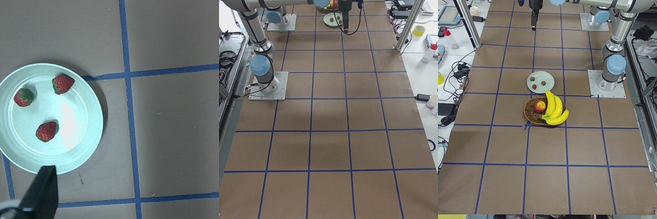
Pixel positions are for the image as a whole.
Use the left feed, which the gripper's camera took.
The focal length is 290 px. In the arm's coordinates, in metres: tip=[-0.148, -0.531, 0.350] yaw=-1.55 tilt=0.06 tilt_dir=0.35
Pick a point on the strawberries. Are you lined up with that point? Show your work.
Strawberries: pixel (24, 97)
Spot straight below the gripper: (137, 93)
Error right in the image ≈ -0.187 m
Error up in the image ≈ -0.001 m
Image right, in the arm's axes = (cos(yaw), sin(yaw)) = (cos(-1.55), sin(-1.55)) = (0.021, -1.000)
Image up, in the arm's axes = (-sin(yaw), cos(yaw)) = (1.000, 0.021)
Move = error right * image right + error up * image up = -0.187 * (0.021, -1.000) + (-0.001) * (1.000, 0.021) = (-0.005, 0.187) m
New position = tip + move = (-0.148, -0.531) + (-0.005, 0.187) = (-0.153, -0.344) m
Distance to move = sqrt((-0.005)^2 + 0.187^2) = 0.187 m
Lined up (within 0.02 m)? 0.187 >= 0.02, so no
